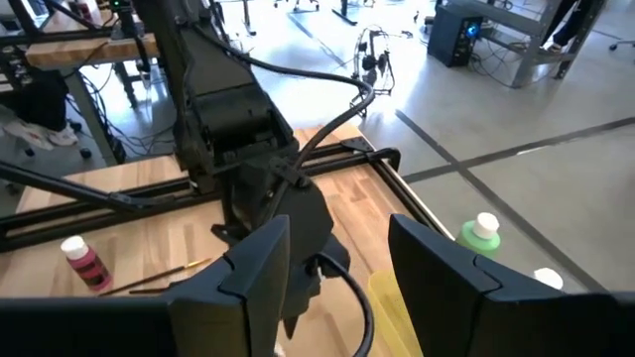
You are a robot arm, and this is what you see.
Query: Right or left: which direction should I push the white cap at pixel column 486, row 223 to close its gap with the photo's centre line?
Result: left
Query: To extend this photo's scene beyond the gripper, continuing away from the white cap at pixel column 486, row 223, should I add canvas on the left or right edge?
Result: left
